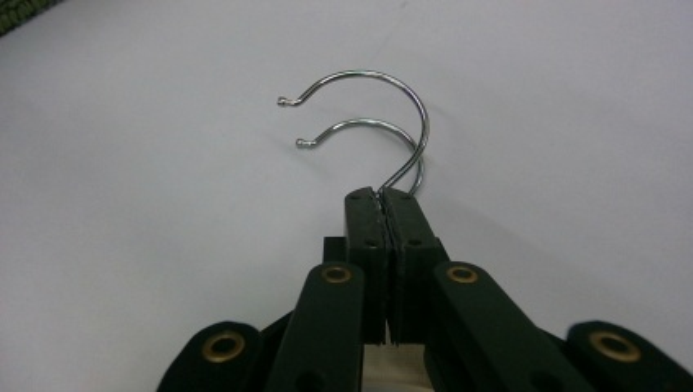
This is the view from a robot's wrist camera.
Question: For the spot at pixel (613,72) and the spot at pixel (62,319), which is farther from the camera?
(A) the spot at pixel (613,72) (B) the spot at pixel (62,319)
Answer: (A) the spot at pixel (613,72)

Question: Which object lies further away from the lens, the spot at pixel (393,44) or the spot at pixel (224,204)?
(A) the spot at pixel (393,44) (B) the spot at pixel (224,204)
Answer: (A) the spot at pixel (393,44)

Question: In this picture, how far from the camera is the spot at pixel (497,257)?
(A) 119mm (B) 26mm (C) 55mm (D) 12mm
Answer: (A) 119mm

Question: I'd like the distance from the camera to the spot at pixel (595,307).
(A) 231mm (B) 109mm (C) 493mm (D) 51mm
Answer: (B) 109mm

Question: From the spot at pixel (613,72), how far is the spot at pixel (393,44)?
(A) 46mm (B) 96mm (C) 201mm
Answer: (B) 96mm

